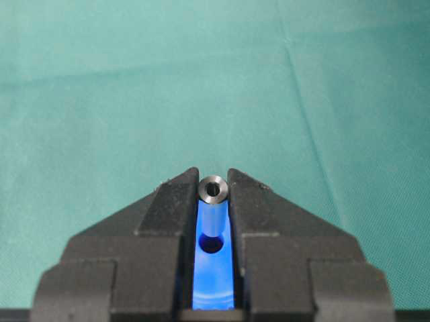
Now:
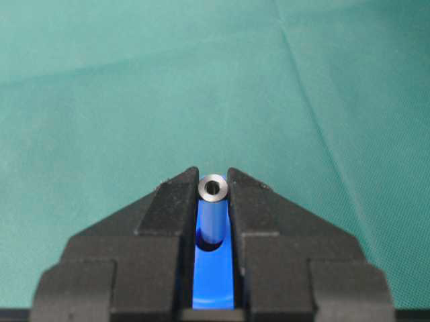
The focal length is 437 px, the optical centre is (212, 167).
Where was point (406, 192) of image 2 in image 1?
[387, 208]
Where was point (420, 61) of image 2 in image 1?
[411, 87]
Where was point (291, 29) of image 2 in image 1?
[295, 49]
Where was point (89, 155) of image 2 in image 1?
[103, 155]
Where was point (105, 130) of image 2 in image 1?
[118, 132]
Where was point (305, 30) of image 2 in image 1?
[308, 50]
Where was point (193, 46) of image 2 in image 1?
[204, 58]
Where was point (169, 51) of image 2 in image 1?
[181, 62]
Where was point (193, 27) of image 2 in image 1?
[204, 39]
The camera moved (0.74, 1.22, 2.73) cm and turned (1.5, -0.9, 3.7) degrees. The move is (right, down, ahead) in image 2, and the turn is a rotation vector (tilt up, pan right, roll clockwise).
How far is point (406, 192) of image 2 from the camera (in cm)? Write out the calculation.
Same point in image 1: (387, 208)
Lens distortion: small
Without the rotation = (387, 208) rotated by (-1.5, 0.9, -3.7) degrees = (398, 208)
Disparity in y = 208 - 192 = 16 px
Pixels from centre = 208 - 167 = 41 px
Depth = (focal length * move down - pixels from centre * move ahead) / disparity = (437 * 1.22 - 41 * 2.73) / 16 = (533.14 - 111.93) / 16 = 421.21 / 16 = 26.3 cm
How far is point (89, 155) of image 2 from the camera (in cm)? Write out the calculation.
Same point in image 1: (103, 155)
Lens distortion: small
Without the rotation = (103, 155) rotated by (-1.5, 0.9, -3.7) degrees = (110, 173)
Disparity in x = 110 - 89 = 21 px
Pixels from centre = 110 - 212 = -102 px
Depth = (focal length * move right - pixels from centre * move ahead) / disparity = (437 * 0.74 - (-102) * 2.73) / 21 = (323.38 - (-278.46)) / 21 = 601.84 / 21 = 28.7 cm
